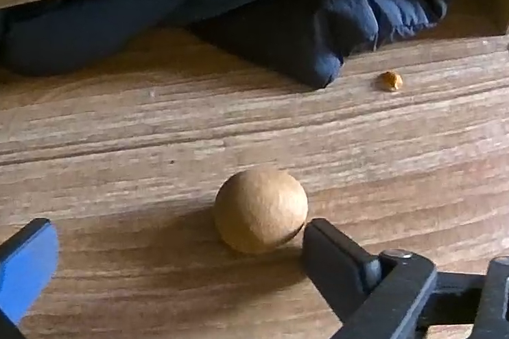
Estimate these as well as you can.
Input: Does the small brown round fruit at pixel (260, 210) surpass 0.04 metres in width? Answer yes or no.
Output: no
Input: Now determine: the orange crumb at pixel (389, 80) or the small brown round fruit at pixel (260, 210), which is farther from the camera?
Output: The orange crumb lies farther out.
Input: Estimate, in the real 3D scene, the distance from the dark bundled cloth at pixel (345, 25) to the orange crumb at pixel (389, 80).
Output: They're about 3.1 centimetres apart.
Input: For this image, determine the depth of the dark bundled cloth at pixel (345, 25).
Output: 17.6 centimetres from the camera.
